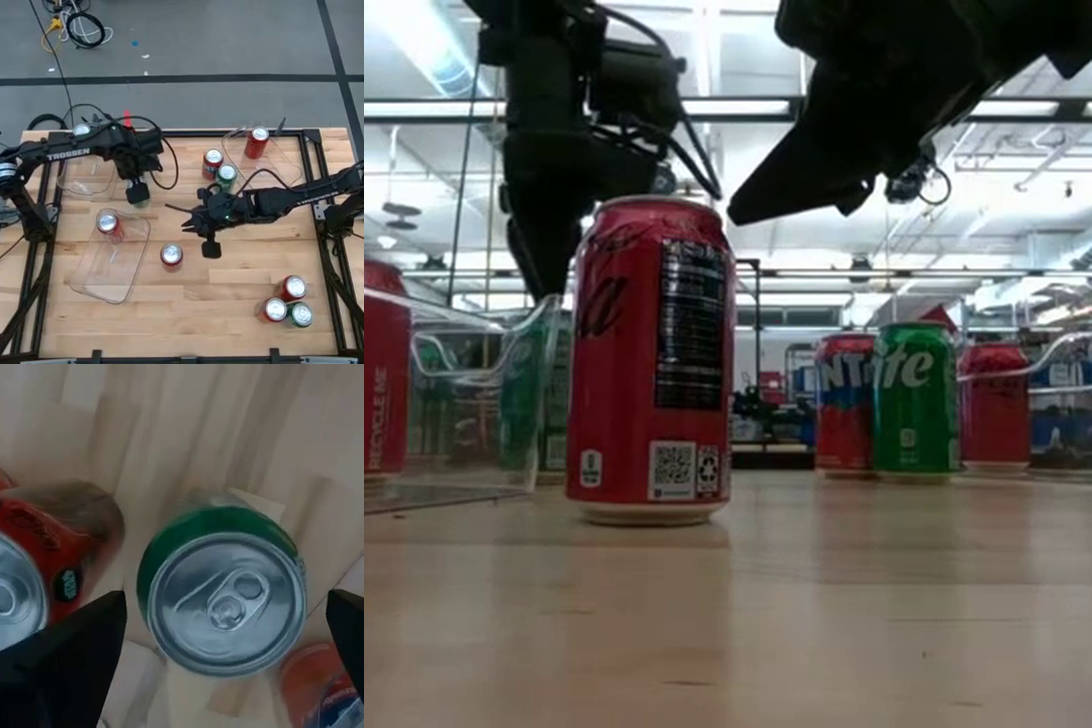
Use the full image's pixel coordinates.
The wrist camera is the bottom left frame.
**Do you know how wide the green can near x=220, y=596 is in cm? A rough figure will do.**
Best guess: 6 cm.

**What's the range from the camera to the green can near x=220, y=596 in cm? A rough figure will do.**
It's 11 cm away.

